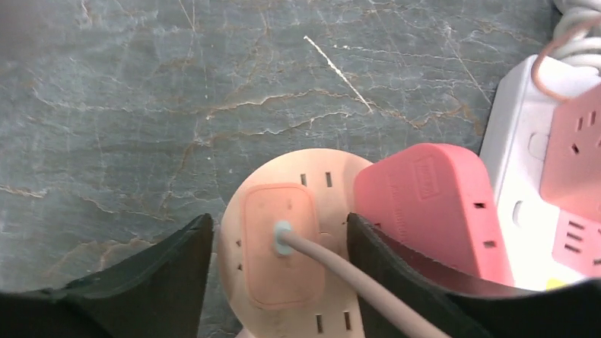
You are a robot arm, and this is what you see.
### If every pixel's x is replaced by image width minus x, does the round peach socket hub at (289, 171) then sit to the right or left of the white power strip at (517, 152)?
Right.

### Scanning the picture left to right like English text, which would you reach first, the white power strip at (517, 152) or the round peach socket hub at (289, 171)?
The round peach socket hub.

